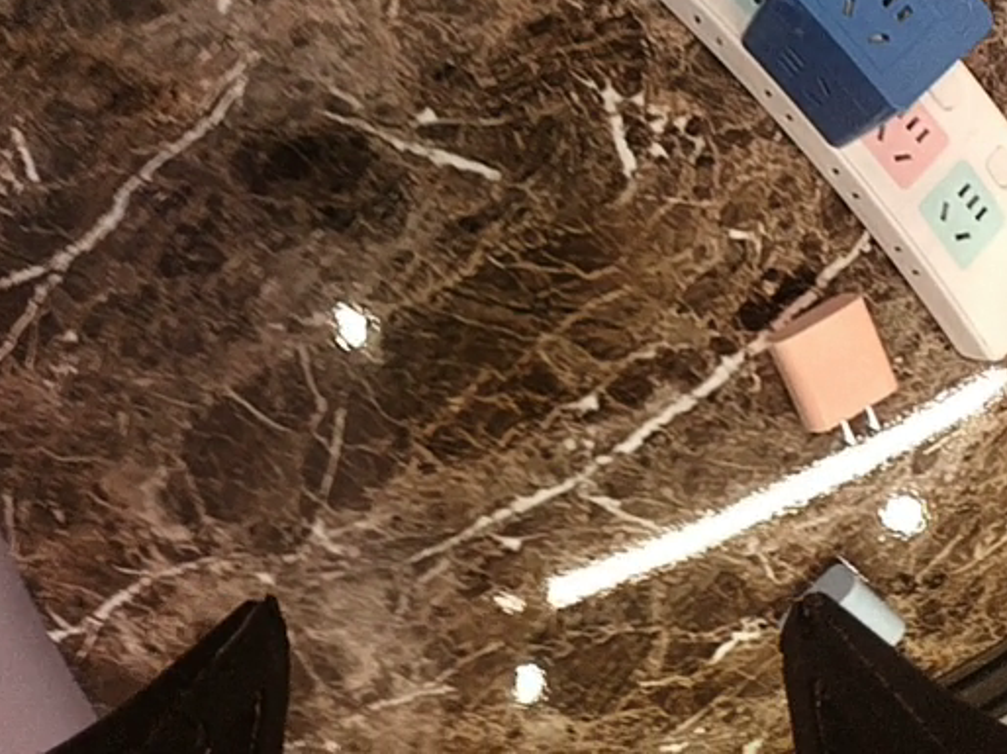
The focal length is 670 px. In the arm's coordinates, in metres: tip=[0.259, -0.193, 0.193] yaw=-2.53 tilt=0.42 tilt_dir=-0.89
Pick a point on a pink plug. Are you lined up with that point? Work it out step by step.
Pink plug: pixel (831, 365)
Going straight down, the gripper lands at: (554, 413)
Gap right in the image ≈ 0.109 m
Gap up in the image ≈ 0.020 m
Image right, in the arm's axes = (cos(yaw), sin(yaw)) = (cos(-2.53), sin(-2.53)) = (-0.819, -0.574)
Image up, in the arm's axes = (-sin(yaw), cos(yaw)) = (0.574, -0.819)
Move = gap right × image right + gap up × image up = 0.109 × (-0.819, -0.574) + 0.020 × (0.574, -0.819) = (-0.078, -0.079) m
Target = tip + move = (0.259, -0.193) + (-0.078, -0.079) = (0.181, -0.272) m
Length of the move = √((-0.078)² + (-0.079)²) = 0.111 m
Lined up (within 0.02 m)? 0.111 ≥ 0.02, so no
